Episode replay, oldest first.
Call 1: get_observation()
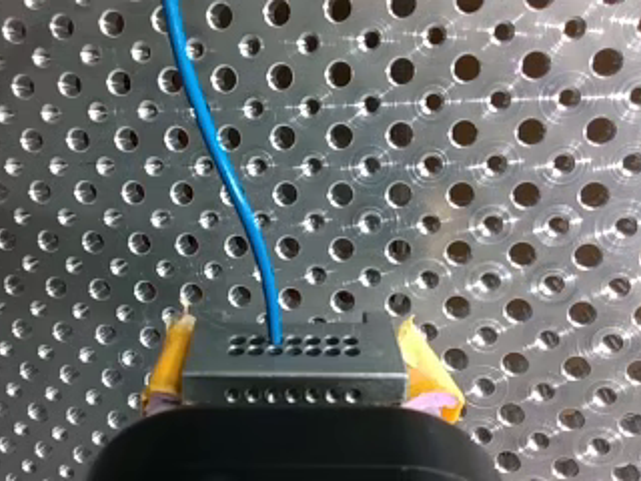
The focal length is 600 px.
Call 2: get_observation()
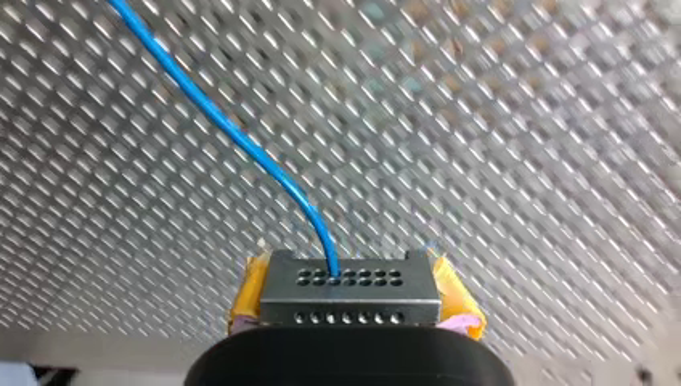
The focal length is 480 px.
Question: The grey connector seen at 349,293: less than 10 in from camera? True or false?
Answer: true

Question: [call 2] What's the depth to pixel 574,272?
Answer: 13 in

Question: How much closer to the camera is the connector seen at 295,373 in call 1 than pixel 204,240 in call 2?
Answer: 10 in

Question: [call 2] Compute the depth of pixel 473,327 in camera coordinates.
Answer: 5 in

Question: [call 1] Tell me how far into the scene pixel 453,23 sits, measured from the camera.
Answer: 8 in

